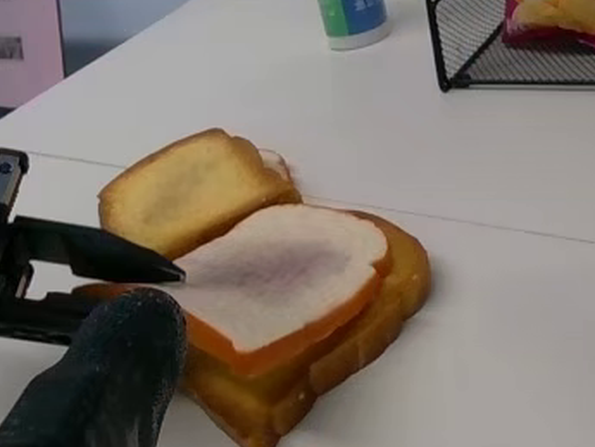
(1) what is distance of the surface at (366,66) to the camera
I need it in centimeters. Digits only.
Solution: 58.7
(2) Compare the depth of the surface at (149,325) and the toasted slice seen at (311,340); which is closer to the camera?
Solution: surface at (149,325)
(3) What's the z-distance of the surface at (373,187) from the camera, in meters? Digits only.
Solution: 0.431
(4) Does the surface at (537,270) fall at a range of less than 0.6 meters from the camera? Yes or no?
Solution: Yes.
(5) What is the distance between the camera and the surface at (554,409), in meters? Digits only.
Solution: 0.259
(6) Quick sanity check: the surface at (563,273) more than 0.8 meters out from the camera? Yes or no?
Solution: No.
